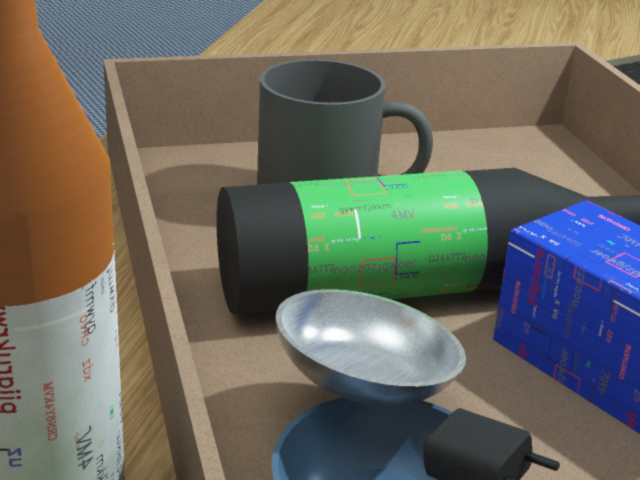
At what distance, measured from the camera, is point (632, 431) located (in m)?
0.56

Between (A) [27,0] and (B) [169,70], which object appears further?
(B) [169,70]

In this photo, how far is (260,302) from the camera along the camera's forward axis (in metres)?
0.61

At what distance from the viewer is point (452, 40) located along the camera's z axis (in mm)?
1129

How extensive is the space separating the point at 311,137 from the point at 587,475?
287 mm

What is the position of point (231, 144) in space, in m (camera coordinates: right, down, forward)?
(-0.071, -0.077, 0.855)

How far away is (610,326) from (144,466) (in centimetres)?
25.0

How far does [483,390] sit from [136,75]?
384 mm

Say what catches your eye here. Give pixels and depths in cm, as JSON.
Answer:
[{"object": "bowl", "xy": [368, 347], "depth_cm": 55.7}]

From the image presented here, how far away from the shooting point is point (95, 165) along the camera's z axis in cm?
37.6

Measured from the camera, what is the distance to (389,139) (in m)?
0.88

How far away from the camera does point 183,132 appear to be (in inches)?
33.18

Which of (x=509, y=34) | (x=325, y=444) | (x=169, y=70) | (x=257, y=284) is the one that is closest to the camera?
(x=325, y=444)

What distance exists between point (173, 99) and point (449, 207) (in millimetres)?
291

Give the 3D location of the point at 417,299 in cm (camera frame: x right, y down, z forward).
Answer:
(6.1, 3.7, 66.4)

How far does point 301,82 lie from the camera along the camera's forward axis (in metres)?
0.76

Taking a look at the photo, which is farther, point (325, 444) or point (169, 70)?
point (169, 70)

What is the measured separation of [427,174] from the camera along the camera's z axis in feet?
2.13
